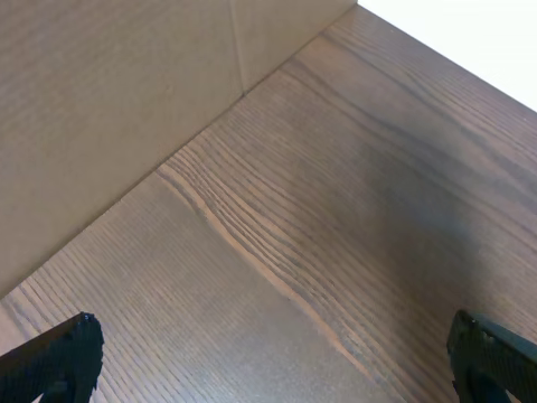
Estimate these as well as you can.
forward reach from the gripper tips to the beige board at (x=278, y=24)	14.2in.
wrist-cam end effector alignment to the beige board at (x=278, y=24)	Right by 0.5in and up by 2.9in.
